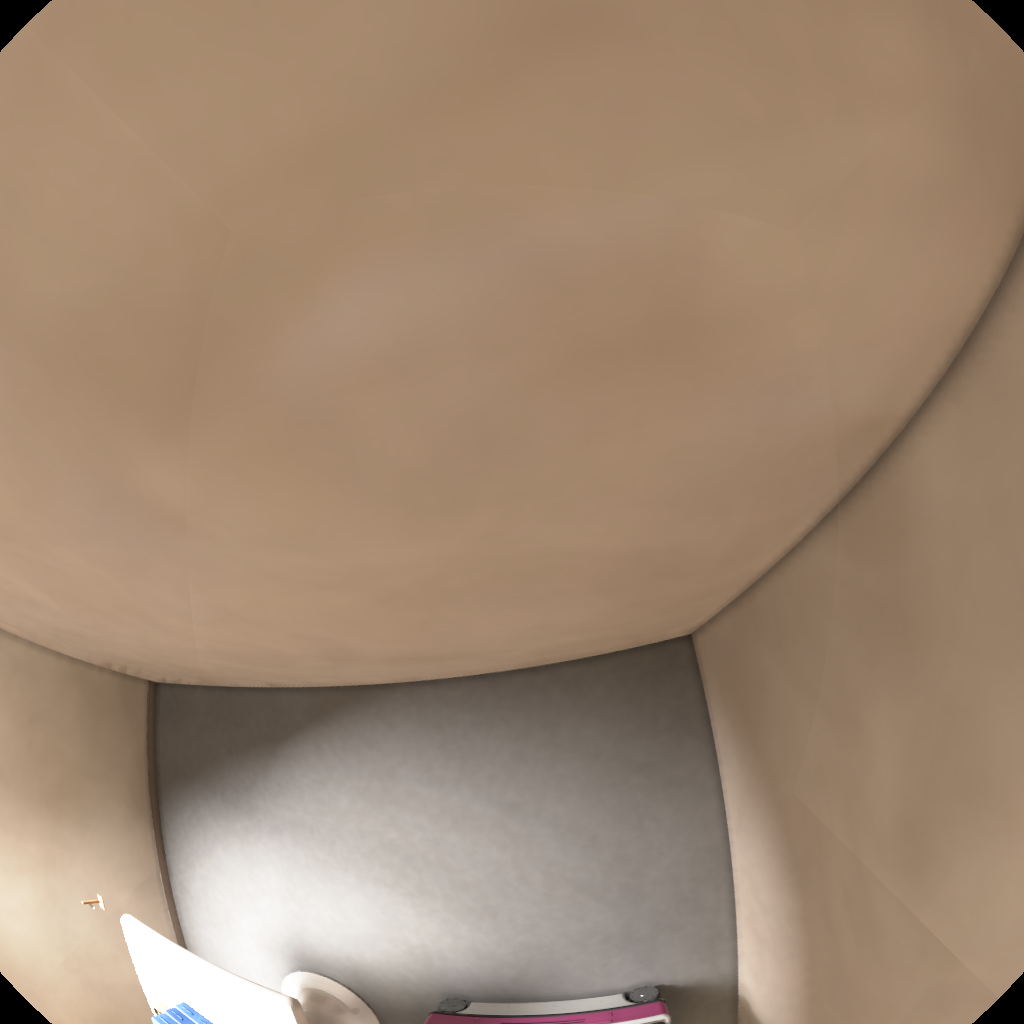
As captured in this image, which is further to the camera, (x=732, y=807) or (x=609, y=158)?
(x=732, y=807)

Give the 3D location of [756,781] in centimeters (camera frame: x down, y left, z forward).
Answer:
(76.2, -69.1, 85.6)

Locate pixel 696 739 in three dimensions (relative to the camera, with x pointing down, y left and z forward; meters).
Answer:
(0.812, -0.658, 1.227)

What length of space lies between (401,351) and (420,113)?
0.134 m

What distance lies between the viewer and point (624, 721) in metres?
1.307

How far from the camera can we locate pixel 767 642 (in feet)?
2.685

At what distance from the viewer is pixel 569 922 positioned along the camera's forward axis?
0.955 metres

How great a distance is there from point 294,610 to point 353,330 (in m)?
0.544

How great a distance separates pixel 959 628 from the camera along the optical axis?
0.890 ft

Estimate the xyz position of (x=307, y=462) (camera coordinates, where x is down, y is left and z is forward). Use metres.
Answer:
(-0.038, 0.158, 0.293)

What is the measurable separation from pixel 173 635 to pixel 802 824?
1.518 meters

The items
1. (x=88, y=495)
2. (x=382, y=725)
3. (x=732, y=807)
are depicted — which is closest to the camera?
(x=88, y=495)

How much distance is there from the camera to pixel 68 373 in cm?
15.3

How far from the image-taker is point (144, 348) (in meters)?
0.167

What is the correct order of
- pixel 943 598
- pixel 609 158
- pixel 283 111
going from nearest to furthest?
pixel 283 111, pixel 609 158, pixel 943 598

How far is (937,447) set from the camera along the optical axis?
0.296m

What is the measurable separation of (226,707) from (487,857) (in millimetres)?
1365

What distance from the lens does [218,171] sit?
4.08 inches

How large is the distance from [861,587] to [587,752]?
1.115m

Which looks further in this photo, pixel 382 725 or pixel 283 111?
pixel 382 725

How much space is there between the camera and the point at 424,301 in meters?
0.195

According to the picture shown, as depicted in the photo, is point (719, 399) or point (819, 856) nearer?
point (719, 399)

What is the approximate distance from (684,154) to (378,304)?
17.1 cm
